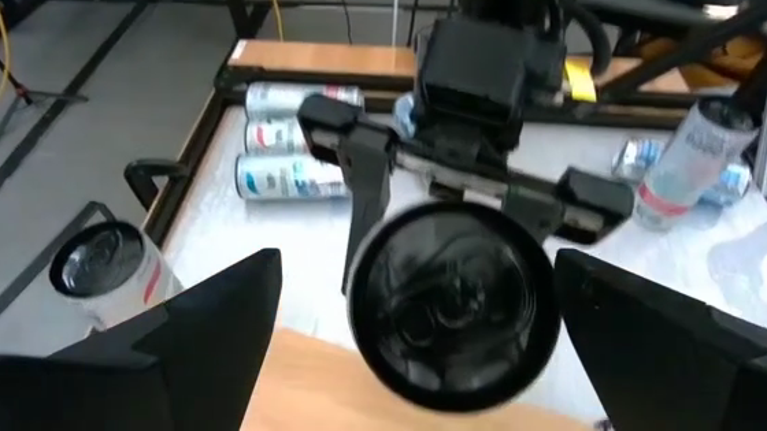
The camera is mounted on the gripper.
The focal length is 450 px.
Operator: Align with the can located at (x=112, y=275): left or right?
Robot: left
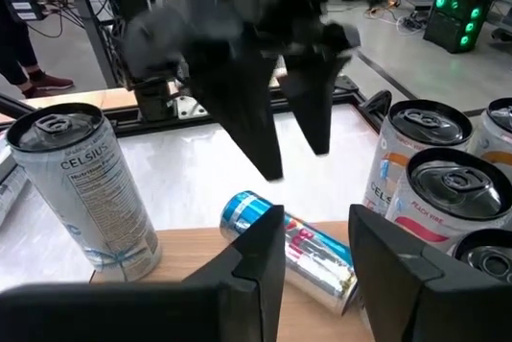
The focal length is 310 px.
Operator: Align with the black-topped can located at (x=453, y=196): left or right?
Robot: right
